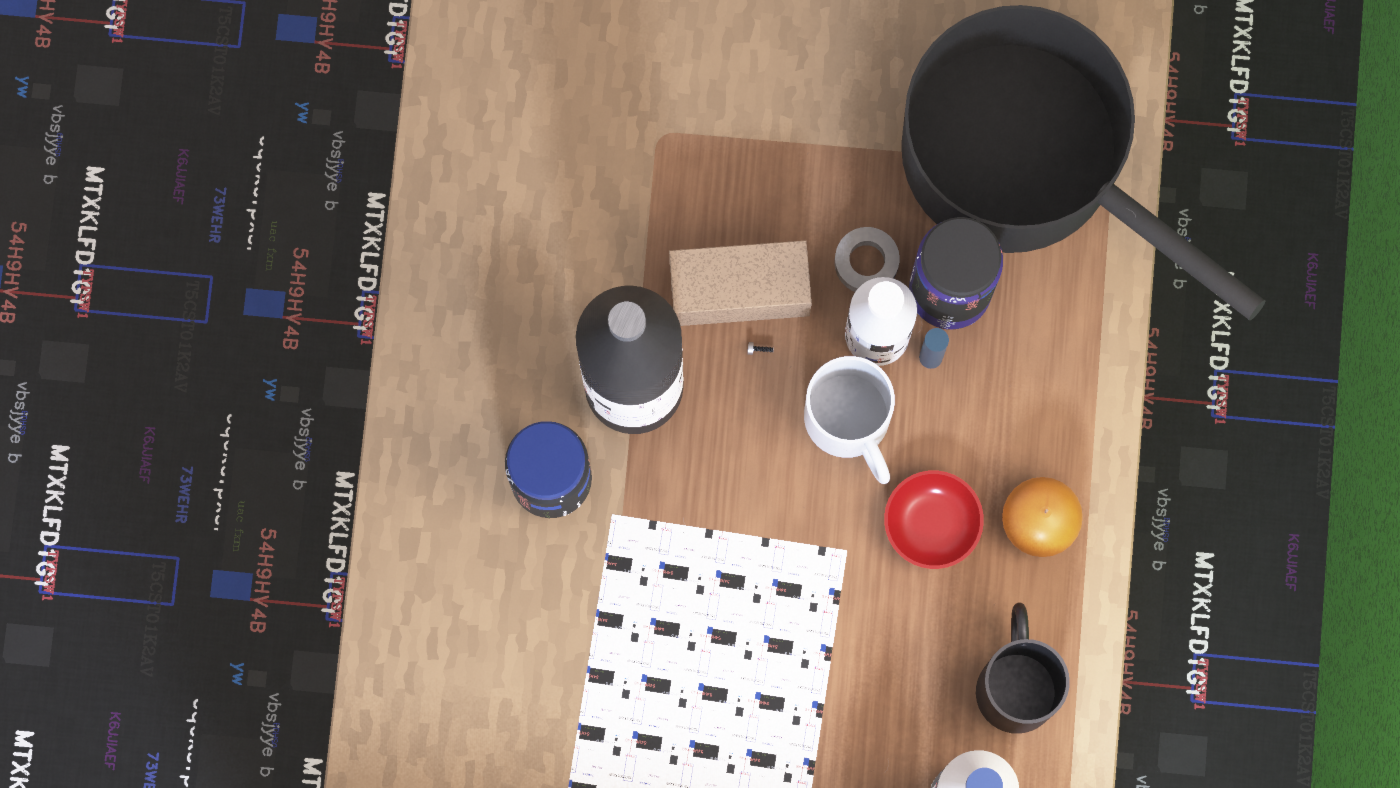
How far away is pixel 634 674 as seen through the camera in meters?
3.232

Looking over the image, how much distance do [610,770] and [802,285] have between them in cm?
45.6

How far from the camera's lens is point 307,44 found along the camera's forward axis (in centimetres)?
422.5

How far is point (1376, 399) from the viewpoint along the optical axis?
3.886 meters

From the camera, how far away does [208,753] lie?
4.089m

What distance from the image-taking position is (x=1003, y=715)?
3116 mm

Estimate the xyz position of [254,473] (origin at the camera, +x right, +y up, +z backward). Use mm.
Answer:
(-501, -89, -4141)

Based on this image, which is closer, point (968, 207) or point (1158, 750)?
point (968, 207)

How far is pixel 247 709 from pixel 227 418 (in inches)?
12.97

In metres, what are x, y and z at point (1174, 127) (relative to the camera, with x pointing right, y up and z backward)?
(0.542, 0.304, -4.207)

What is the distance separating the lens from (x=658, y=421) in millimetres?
3237

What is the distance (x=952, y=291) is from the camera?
3.137m

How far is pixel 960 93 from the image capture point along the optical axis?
10.878 ft

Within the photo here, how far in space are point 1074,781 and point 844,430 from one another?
368mm

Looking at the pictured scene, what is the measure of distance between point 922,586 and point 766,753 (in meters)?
0.201

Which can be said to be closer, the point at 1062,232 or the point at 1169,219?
the point at 1062,232

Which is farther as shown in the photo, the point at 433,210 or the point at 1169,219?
the point at 1169,219
